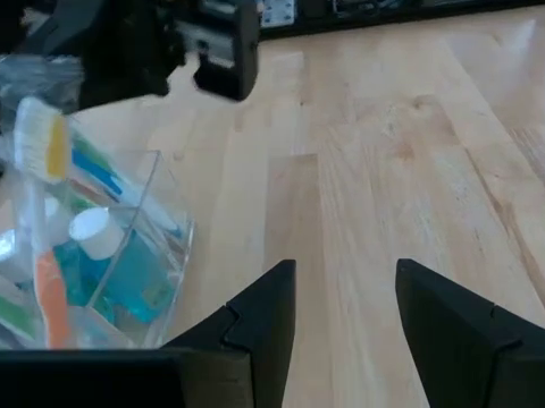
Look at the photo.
1. Give me the depth of the holder located at (115,272). A rough figure will do.
approx. 23 cm
2. Would you say the point at (223,60) or the point at (179,171) is farther from the camera?
the point at (179,171)
3. please estimate depth for the point at (206,294)
A rough figure will do.
approx. 27 cm
4. Is the point at (23,70) or is the point at (408,319) the farther one from the camera?
the point at (23,70)
